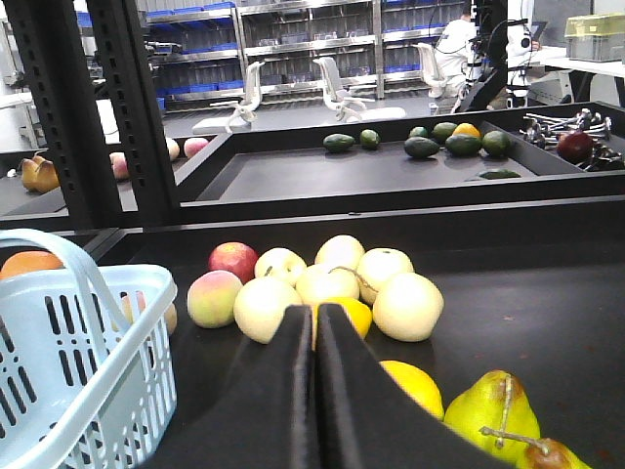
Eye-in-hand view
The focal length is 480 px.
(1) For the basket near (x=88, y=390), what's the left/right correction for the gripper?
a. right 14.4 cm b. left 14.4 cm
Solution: b
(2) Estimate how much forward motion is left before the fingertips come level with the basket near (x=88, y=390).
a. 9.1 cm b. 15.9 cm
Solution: b
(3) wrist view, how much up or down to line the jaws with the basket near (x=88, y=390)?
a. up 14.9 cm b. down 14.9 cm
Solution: b
